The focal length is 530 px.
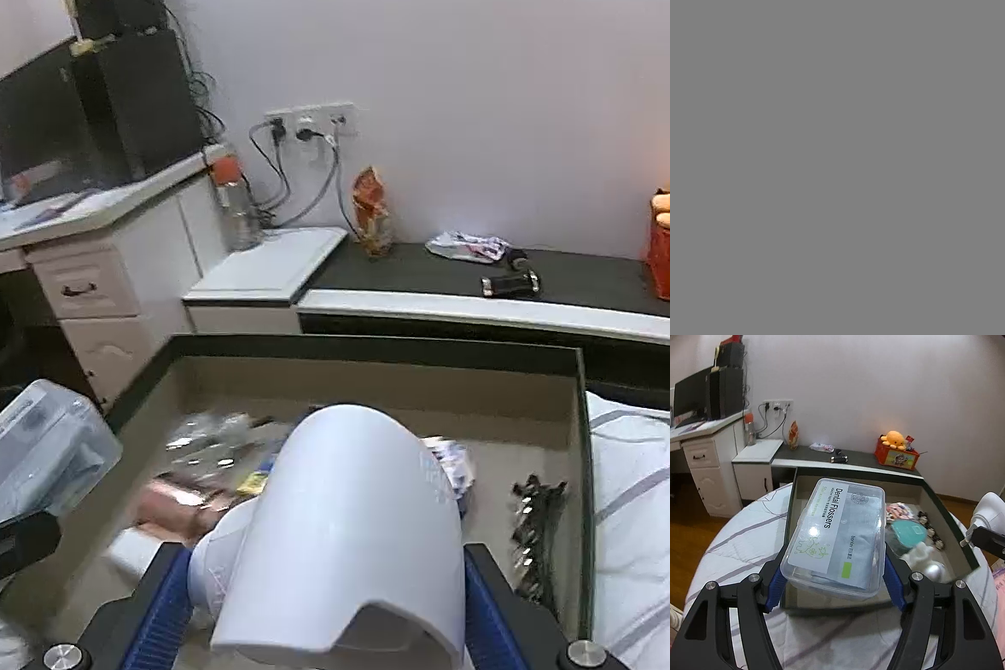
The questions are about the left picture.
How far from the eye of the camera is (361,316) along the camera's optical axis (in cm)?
112.8

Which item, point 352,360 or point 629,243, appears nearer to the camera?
point 352,360

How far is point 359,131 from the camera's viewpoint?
1287 mm

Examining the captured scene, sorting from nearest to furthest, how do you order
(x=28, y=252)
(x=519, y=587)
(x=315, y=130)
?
(x=519, y=587) < (x=28, y=252) < (x=315, y=130)

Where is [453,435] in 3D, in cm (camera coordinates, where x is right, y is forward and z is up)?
(7.4, 31.5, -6.1)

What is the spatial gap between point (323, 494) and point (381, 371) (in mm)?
252

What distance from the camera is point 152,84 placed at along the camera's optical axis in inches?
45.81

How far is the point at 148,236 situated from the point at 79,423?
105.5 centimetres

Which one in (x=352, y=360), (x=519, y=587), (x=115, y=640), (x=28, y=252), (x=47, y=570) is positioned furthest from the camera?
(x=28, y=252)

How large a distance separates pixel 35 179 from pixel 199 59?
812mm

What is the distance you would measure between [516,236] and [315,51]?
0.691 m

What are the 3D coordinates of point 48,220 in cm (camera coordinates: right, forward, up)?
(-67.1, 110.7, 29.7)

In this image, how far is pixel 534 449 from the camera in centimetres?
29.4

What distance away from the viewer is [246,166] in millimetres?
1436

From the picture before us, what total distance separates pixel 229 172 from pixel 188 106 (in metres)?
0.221

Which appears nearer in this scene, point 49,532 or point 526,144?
point 49,532

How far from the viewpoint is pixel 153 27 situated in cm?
113.6

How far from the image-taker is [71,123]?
1358 mm

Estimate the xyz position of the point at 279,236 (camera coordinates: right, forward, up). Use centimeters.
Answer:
(-15.4, 147.3, 28.0)

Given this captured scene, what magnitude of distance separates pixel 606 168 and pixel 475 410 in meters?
1.070

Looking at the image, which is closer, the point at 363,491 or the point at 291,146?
the point at 363,491

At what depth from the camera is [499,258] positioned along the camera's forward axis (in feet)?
3.957

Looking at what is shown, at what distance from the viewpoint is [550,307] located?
1023mm
